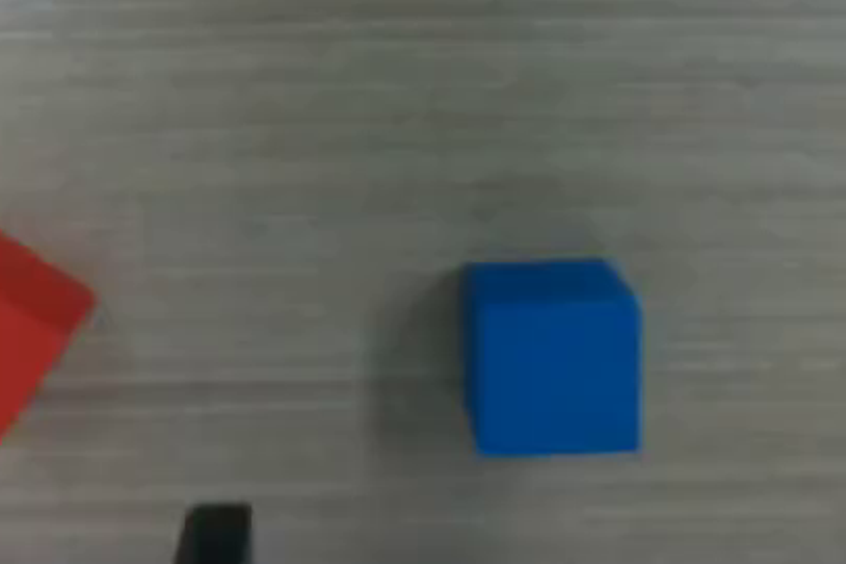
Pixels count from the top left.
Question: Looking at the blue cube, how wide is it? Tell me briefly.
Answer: The blue cube is approximately 0.027 m in width.

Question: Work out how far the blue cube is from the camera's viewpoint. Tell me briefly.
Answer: The camera sees the blue cube at a depth of 0.200 m.

